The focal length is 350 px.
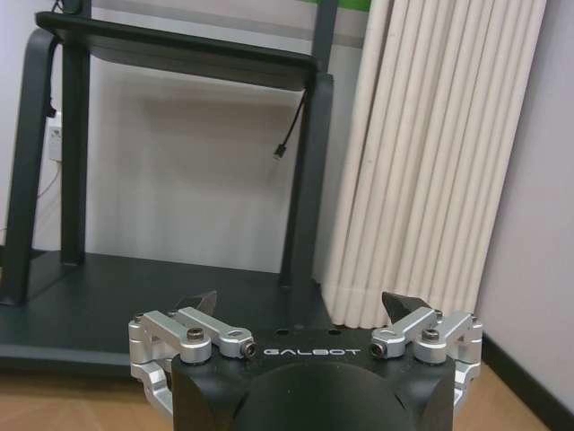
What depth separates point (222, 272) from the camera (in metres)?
0.92

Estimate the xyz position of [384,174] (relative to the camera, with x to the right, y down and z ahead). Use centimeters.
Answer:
(23.0, -9.8, 78.6)

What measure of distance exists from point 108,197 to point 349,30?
759 mm

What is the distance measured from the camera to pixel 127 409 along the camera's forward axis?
549 mm

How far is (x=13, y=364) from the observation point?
0.52 m

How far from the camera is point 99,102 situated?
0.89m

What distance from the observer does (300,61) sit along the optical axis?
61.0cm

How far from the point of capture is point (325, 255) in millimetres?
933

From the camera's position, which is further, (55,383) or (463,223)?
(463,223)

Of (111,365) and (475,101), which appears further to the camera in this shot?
(475,101)

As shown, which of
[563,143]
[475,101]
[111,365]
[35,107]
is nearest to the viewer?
[111,365]

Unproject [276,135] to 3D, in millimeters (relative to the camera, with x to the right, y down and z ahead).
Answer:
(-13, -217, 916)

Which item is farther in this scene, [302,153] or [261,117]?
[261,117]

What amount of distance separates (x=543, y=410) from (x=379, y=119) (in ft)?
2.14

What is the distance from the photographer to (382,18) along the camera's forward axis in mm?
738

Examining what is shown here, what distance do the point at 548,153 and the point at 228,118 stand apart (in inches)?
28.52

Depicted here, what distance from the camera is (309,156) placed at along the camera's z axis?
667 mm

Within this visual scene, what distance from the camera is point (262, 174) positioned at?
93.8 centimetres

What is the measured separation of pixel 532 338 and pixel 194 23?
1.03 meters

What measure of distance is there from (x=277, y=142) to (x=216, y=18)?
0.33 metres

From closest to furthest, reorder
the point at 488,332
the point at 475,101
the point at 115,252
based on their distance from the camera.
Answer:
the point at 475,101
the point at 488,332
the point at 115,252

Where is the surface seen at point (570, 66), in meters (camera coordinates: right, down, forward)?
(0.574, -0.301, 0.691)

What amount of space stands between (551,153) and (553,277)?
250mm
